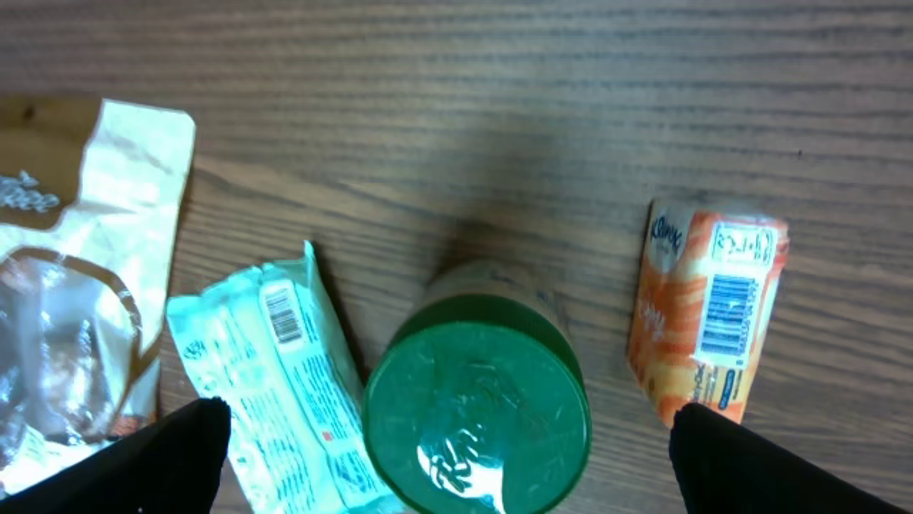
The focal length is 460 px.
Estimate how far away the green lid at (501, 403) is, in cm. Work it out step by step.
Real span ≈ 5.9 cm
Edge pixels: (365, 403), (587, 403)
Span in the image = 587 − 365 = 222 px
Distance = focal length × real span ÷ span in the image = 460 × 5.9 ÷ 222 = 12.2 cm
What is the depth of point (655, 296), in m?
0.170
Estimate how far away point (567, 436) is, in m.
0.123
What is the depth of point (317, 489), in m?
0.212
